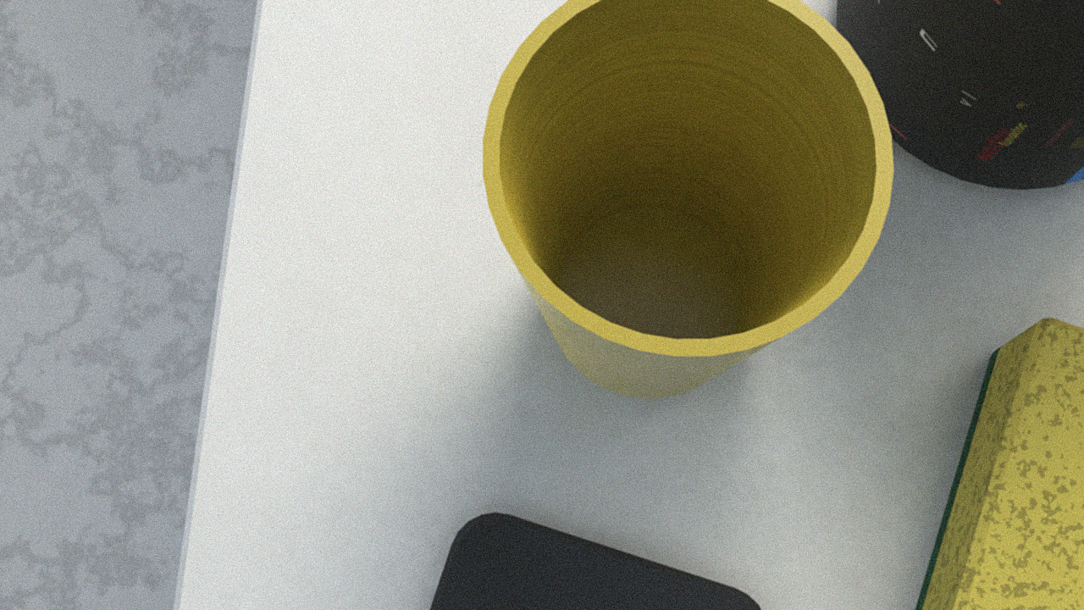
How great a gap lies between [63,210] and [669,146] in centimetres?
93.0

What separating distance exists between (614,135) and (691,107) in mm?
19

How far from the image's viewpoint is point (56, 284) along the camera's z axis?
114.0cm

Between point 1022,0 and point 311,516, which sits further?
point 311,516

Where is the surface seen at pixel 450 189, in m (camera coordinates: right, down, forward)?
(-0.023, -0.029, 0.362)

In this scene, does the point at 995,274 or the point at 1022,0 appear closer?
the point at 1022,0

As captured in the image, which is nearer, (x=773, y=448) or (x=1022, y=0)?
(x=1022, y=0)

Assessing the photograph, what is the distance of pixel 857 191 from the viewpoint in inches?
10.25

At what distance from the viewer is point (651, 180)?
0.341 meters

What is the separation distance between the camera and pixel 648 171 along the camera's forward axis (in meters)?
0.336

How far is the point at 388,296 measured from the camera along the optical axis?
0.356m

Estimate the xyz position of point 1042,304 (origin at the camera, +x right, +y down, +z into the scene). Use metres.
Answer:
(0.124, 0.000, 0.354)

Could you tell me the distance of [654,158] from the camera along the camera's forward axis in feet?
1.080

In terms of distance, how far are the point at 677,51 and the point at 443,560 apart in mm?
135

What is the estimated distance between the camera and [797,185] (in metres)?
0.296

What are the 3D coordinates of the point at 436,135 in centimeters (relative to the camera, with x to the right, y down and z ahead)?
(-2.7, -4.3, 36.6)

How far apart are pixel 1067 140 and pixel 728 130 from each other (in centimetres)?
7.9

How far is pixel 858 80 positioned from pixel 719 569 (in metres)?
0.134

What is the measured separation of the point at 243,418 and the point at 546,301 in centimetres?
12.9

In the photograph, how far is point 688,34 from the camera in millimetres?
277

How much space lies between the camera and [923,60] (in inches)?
12.49
